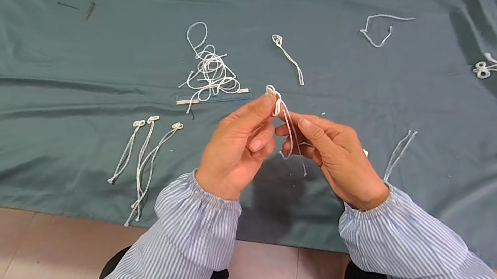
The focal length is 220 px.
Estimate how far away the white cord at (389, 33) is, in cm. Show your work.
Edges: (375, 47), (411, 17)
True size ~ 11.0 cm
Apparent size = sqrt((411 - 375)**2 + (47 - 17)**2) = 47 px
Distance = focal length * true size / apparent size = 220 * 11.0 / 47 = 51.5 cm
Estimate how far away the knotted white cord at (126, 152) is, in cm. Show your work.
Edges: (140, 120), (112, 184)
True size ~ 12.8 cm
Apparent size = sqrt((140 - 112)**2 + (184 - 120)**2) = 70 px
Distance = focal length * true size / apparent size = 220 * 12.8 / 70 = 40.2 cm
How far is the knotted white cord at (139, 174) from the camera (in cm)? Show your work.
Edges: (174, 123), (125, 226)
True size ~ 20.2 cm
Apparent size = sqrt((174 - 125)**2 + (226 - 123)**2) = 114 px
Distance = focal length * true size / apparent size = 220 * 20.2 / 114 = 39.0 cm
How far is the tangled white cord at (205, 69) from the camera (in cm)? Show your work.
Edges: (197, 21), (227, 93)
True size ~ 17.2 cm
Apparent size = sqrt((227 - 197)**2 + (93 - 21)**2) = 78 px
Distance = focal length * true size / apparent size = 220 * 17.2 / 78 = 48.5 cm
